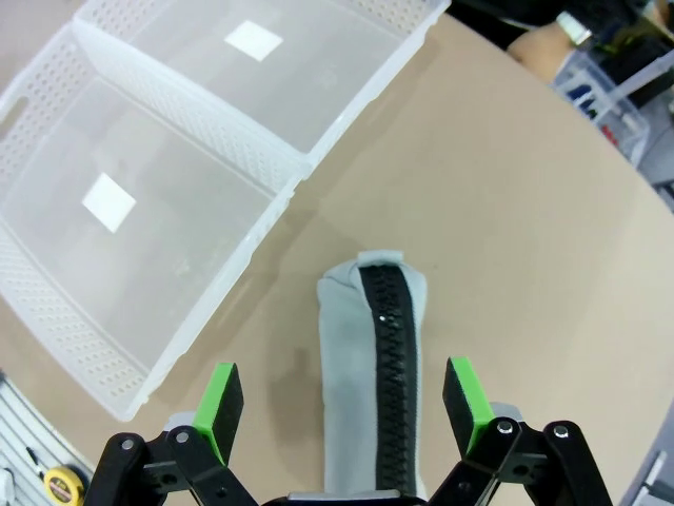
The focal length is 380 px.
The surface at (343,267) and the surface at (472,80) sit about 9.5 inches from each other.
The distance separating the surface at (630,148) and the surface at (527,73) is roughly 60.1 inches.
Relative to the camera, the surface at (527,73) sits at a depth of 14.1 inches.
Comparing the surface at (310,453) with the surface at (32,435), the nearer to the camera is the surface at (310,453).
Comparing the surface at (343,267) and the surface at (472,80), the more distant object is the surface at (472,80).
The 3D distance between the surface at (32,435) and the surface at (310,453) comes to 17.3 inches.
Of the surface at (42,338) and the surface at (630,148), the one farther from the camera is the surface at (630,148).
